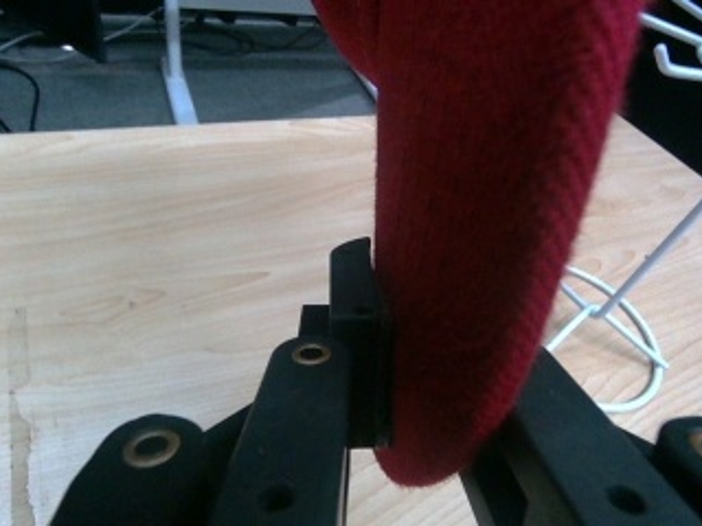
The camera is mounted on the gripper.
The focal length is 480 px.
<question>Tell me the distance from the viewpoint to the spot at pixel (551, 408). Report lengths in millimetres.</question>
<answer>65 millimetres.</answer>
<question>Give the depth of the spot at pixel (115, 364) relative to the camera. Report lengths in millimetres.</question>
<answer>268 millimetres.</answer>
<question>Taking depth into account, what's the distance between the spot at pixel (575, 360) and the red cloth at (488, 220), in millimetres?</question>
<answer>329 millimetres.</answer>
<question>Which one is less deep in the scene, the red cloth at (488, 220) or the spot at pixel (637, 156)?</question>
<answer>The red cloth at (488, 220).</answer>
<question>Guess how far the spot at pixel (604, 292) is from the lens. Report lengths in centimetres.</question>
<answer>40.3 centimetres.</answer>
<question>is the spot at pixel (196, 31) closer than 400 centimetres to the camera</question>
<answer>Yes.</answer>
